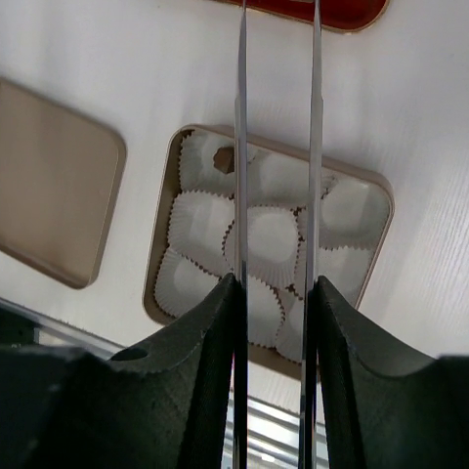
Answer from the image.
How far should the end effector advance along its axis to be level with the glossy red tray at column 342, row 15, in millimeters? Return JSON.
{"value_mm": 243}

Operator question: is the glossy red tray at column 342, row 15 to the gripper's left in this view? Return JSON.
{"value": false}

